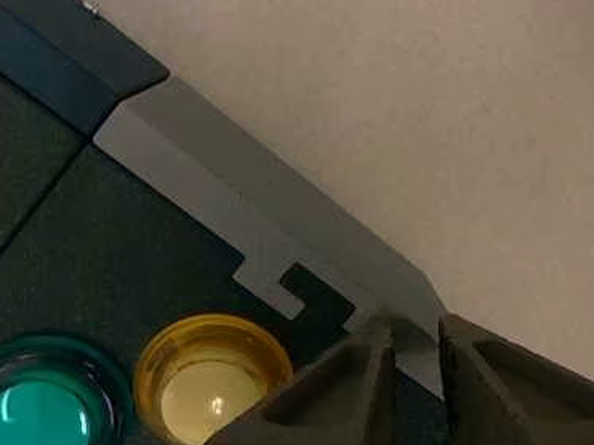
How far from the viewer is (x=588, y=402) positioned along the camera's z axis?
0.292 ft

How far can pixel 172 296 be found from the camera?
0.474ft

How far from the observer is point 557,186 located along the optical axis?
0.228m

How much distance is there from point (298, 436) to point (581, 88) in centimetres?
17.7

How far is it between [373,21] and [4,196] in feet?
0.396

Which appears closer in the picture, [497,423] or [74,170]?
[497,423]

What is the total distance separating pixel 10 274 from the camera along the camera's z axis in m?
0.142

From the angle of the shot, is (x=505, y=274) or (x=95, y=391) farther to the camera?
(x=505, y=274)

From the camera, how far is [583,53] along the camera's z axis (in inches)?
8.48

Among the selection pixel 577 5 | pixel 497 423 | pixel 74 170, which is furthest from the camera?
pixel 577 5

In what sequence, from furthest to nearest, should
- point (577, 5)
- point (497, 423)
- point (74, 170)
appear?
point (577, 5), point (74, 170), point (497, 423)

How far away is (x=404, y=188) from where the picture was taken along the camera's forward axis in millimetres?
225

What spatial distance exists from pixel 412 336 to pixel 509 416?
0.198 ft

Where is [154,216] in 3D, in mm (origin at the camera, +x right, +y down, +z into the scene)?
(-27, -1, 140)

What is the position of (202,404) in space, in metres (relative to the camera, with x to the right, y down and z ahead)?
(-0.018, 0.036, 0.141)

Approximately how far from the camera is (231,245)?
5.58 inches

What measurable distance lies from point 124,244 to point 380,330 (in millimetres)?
54

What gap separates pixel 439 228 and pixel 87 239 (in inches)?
4.93

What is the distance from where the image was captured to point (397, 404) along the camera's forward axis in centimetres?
15.2

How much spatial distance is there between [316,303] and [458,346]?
0.122ft

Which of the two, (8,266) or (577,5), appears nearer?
(8,266)

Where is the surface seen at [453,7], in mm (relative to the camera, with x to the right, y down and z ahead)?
(49, -66, 209)

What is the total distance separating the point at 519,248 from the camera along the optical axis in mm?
233
